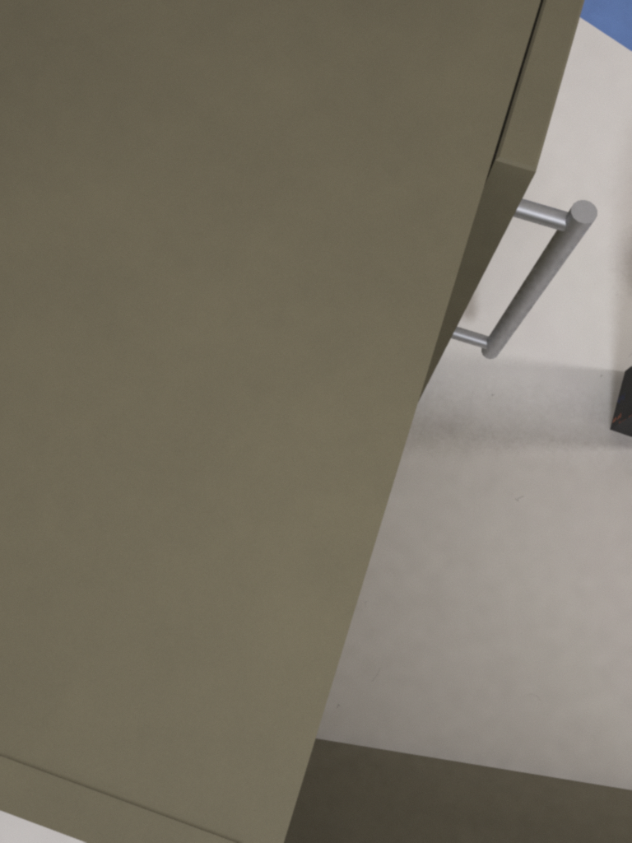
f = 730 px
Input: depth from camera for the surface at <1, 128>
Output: From where the picture was taken, the surface at <1, 128> is about 24.1 centimeters away.
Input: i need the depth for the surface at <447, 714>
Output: The z-distance from the camera to the surface at <447, 714> is 44.0 centimeters.
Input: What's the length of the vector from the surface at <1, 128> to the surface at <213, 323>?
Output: distance from the surface at <1, 128> to the surface at <213, 323> is roughly 10.1 centimeters
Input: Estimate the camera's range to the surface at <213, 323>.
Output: Along the camera's viewing axis, the surface at <213, 323> is 22.3 centimeters out.
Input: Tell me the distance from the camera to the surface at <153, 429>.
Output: Looking through the camera, the surface at <153, 429> is about 21.4 centimeters away.
